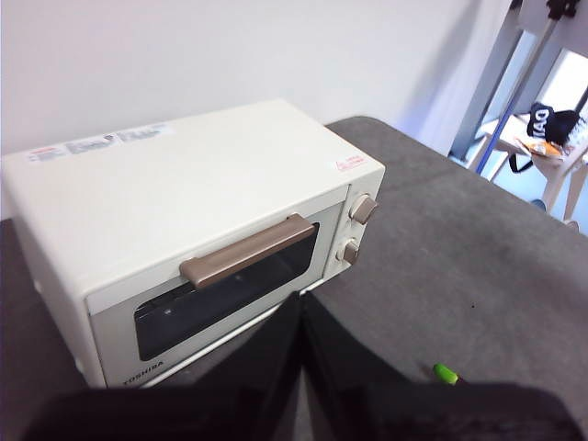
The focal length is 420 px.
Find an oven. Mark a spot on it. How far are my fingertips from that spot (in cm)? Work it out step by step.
Where the fingertips would meet: pixel (304, 321), depth ≈ 12.3 cm
Oven: pixel (192, 197), depth ≈ 40.2 cm
Forward = object depth - fingertip depth = 40.2 - 12.3 = 27.9 cm
Right of the fingertips ≈ -10.6 cm
Down from the fingertips ≈ -5.2 cm
Straight-line distance = sqrt(forward^2 + right^2 + down^2) = sqrt(27.9^2 + (-10.6)^2 + (-5.2)^2) = 30.3 cm
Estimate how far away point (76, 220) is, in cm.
35.5
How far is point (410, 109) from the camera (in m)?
1.29
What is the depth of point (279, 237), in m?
0.40
